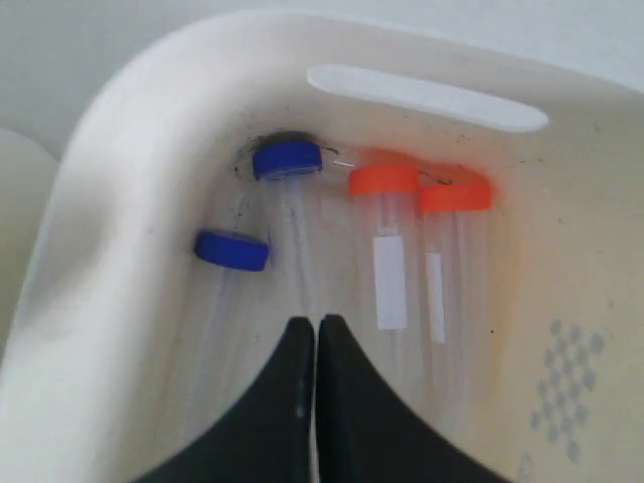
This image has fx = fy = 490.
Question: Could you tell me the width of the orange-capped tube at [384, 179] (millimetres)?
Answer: It measures about 16 mm.

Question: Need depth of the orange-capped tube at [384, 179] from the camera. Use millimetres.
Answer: Close to 240 mm.

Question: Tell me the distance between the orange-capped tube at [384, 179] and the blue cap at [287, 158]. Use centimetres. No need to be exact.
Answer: approx 5 cm

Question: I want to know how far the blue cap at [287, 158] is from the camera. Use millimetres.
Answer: The camera is 230 mm from the blue cap at [287, 158].

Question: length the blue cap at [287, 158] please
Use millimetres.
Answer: Best guess, 32 mm.

